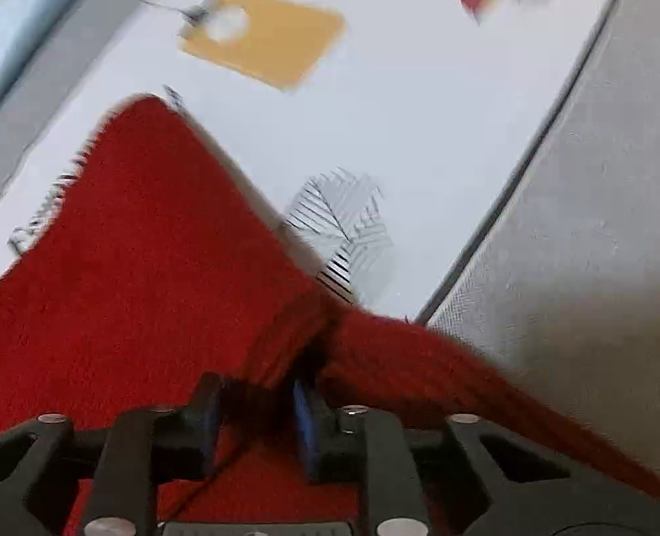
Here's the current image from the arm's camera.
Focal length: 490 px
- est. distance the spot at x=55, y=160 to the spot at x=336, y=391 (centimetres): 28
- sensor-to-spot at x=393, y=207 distance (centimetres): 21
- the spot at x=485, y=47 depth from viewpoint (centimetres): 22
